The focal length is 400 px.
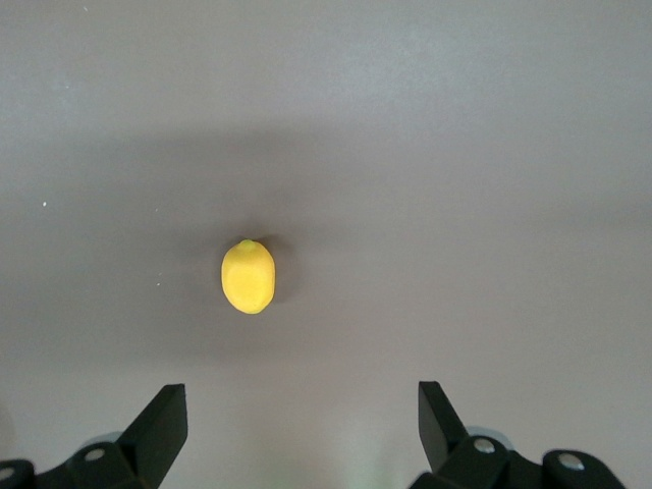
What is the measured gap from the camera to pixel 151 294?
507mm

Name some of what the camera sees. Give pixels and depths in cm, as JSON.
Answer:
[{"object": "lemon", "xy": [248, 276], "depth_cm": 44.6}]

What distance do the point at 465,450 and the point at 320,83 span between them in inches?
15.59

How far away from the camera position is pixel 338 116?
17.12 inches

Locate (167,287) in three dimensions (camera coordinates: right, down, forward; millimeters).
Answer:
(-207, 54, 504)

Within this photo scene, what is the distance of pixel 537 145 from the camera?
0.447 m

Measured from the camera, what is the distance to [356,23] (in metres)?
0.404

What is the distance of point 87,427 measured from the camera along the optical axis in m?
0.578

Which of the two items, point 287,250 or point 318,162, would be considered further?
point 287,250

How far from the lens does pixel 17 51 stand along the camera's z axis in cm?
41.1

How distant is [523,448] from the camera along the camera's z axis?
0.600 metres

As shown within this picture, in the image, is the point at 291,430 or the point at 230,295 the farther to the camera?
the point at 291,430

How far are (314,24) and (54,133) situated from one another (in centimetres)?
31.2

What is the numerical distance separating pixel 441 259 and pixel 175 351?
0.375 metres

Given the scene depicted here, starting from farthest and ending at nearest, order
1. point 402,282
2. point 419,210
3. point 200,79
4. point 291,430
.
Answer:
point 291,430, point 402,282, point 419,210, point 200,79

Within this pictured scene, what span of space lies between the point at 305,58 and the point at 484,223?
281mm

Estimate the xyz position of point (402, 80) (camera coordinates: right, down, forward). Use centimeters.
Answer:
(8.0, -17.8, 42.3)

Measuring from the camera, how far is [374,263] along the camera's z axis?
49.5 cm
